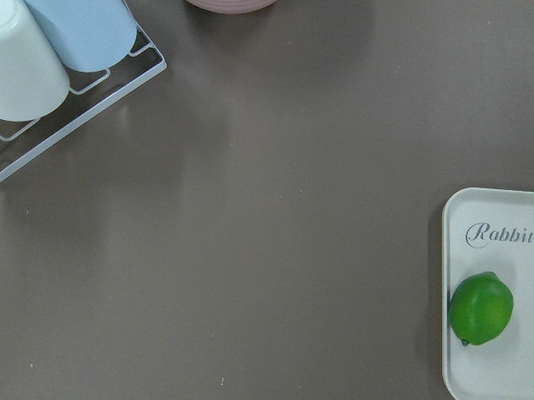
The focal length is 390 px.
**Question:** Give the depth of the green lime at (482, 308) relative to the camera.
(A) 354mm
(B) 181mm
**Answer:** (A)

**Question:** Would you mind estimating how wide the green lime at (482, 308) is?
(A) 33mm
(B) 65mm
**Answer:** (B)

